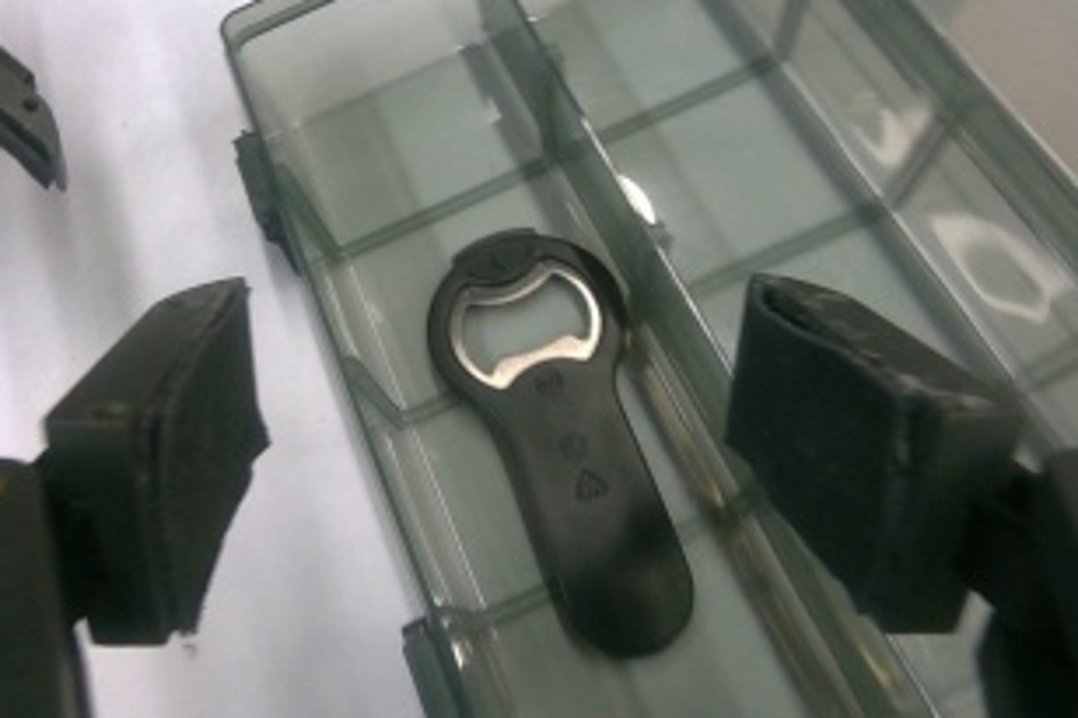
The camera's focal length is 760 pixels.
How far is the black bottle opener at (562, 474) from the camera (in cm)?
17.1
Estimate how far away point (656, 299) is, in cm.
16.7
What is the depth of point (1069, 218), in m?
0.14
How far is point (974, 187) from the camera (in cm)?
17.1
